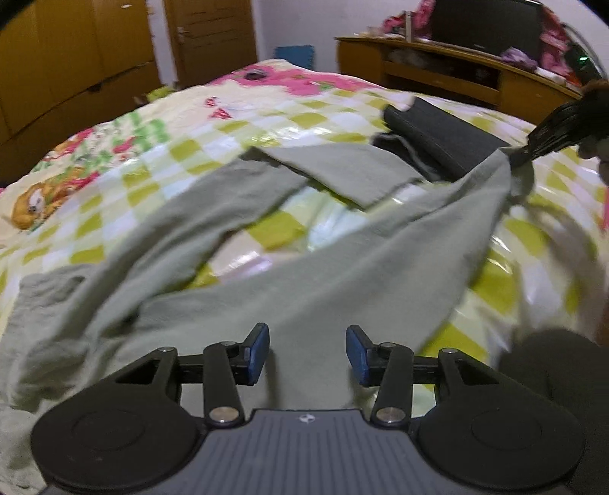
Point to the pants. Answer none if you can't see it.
column 247, row 311
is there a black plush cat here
no
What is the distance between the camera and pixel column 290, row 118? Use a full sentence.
The camera is separated from pixel column 290, row 118 by 53.0cm.
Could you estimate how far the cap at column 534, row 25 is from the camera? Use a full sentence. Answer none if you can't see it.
none
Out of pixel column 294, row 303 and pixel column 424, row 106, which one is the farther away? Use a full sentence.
Depth comparison of pixel column 294, row 303 and pixel column 424, row 106: the farther is pixel column 424, row 106.
